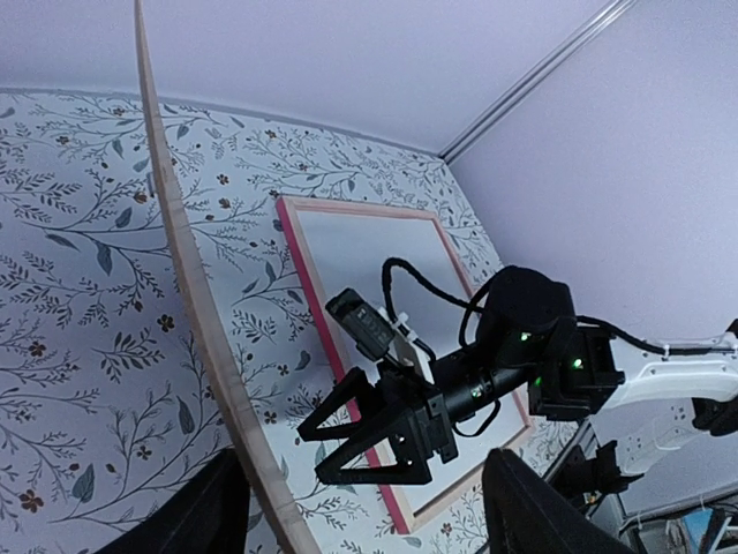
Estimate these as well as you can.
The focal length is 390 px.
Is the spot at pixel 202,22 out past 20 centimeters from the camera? yes
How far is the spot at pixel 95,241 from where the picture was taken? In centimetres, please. ~32.6 centimeters
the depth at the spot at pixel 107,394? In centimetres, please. ~27.2 centimeters
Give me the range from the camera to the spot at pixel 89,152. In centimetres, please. ~36.1 centimeters
